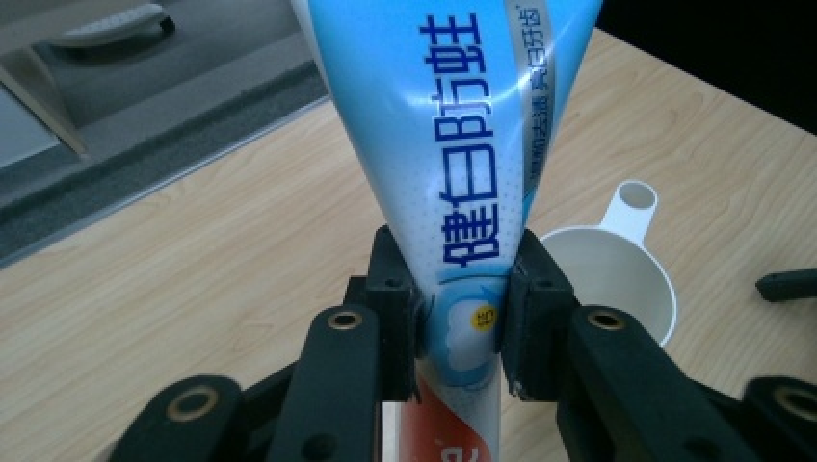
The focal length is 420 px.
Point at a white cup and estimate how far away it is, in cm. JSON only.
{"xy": [613, 272], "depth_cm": 23.6}
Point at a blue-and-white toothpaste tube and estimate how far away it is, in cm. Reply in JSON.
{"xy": [449, 72], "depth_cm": 7.3}
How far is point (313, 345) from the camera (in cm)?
6.4
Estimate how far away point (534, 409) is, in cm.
26.7
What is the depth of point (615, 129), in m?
0.402
